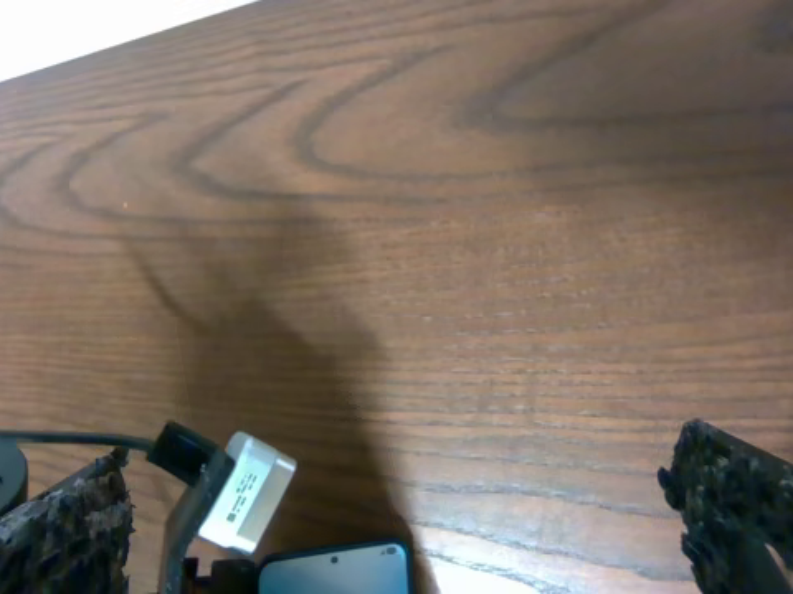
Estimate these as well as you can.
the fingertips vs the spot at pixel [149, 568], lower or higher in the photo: higher
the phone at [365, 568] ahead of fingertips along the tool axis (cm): 10.9
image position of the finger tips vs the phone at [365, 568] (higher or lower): higher
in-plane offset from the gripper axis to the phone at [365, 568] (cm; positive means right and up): (-0.8, -15.8)
